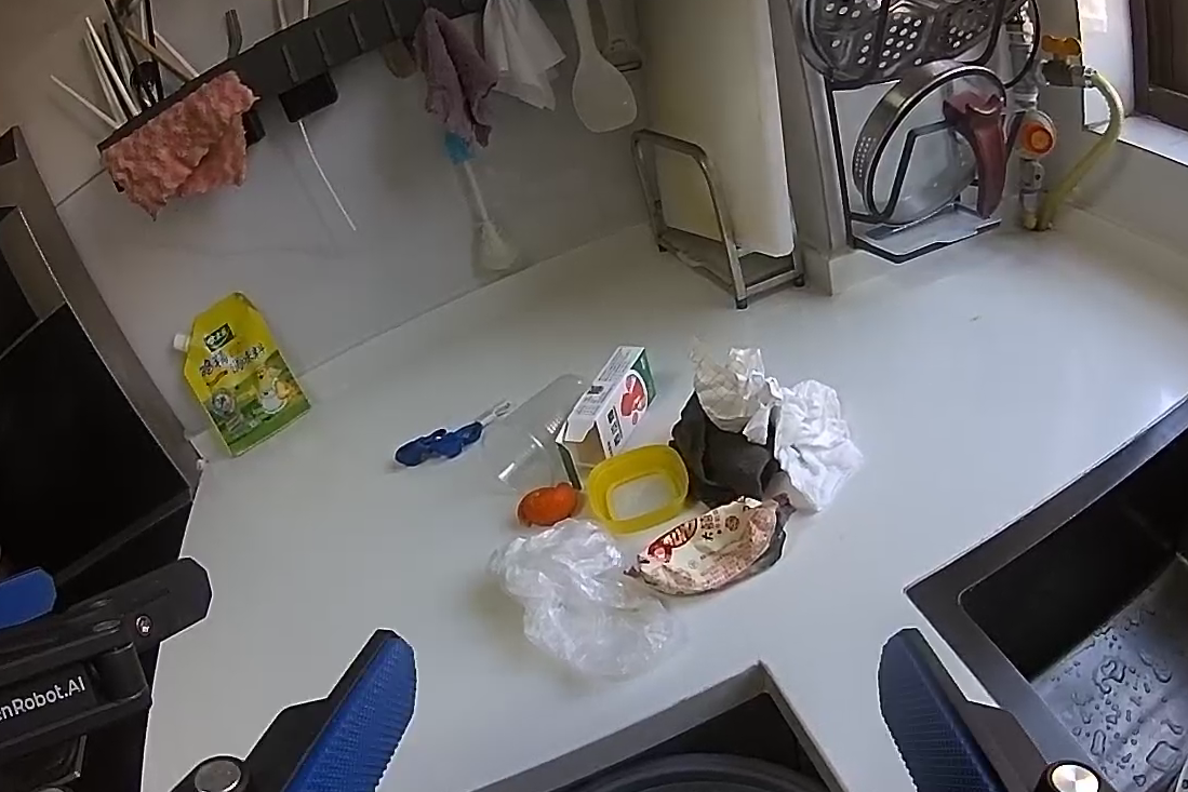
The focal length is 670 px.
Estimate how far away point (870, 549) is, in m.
0.401
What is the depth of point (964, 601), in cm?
36.5
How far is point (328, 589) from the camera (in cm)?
49.9
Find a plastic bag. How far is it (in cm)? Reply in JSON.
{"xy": [591, 617], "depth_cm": 39.9}
